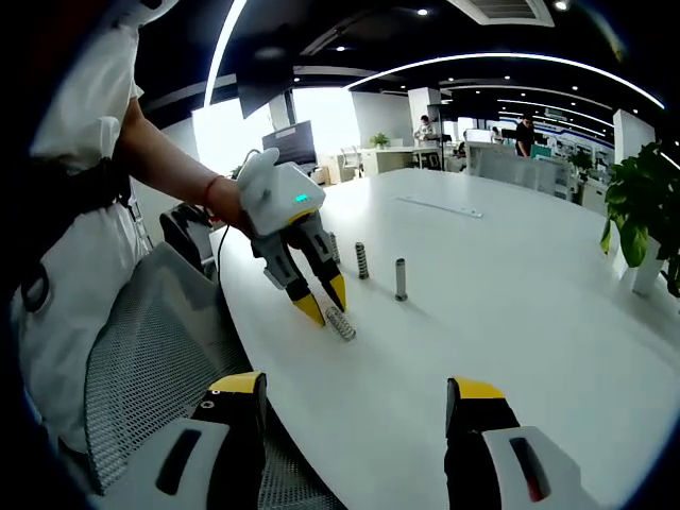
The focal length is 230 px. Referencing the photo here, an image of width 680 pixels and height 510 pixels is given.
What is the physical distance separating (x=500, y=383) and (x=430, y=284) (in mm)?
176

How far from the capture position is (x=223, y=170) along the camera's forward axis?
349.1 centimetres

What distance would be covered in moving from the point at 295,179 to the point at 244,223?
0.290 ft

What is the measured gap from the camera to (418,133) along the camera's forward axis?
377.8 cm

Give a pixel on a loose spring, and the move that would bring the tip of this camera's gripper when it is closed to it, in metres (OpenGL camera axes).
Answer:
(340, 322), offset (-0.015, 0.001, -0.145)

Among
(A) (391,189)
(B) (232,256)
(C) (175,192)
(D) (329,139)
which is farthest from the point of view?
(D) (329,139)

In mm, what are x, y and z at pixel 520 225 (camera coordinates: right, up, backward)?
(422, 116, -435)

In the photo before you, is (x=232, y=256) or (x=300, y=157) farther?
(x=300, y=157)

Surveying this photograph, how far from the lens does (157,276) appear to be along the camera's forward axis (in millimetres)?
251

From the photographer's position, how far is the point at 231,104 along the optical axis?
3014mm

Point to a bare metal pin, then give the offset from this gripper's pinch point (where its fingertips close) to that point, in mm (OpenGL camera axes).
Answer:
[400,279], offset (59, 52, -155)

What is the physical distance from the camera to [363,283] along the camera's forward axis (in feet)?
1.11

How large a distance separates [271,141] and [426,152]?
133.90 inches

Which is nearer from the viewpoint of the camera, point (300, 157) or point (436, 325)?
point (436, 325)

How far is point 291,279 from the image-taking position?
0.25 meters

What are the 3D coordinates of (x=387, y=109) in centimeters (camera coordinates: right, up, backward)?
(100.2, 436.5, -484.4)

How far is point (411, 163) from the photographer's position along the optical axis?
4060mm

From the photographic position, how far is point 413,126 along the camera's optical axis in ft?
16.23

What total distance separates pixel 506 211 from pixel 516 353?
50.3 centimetres
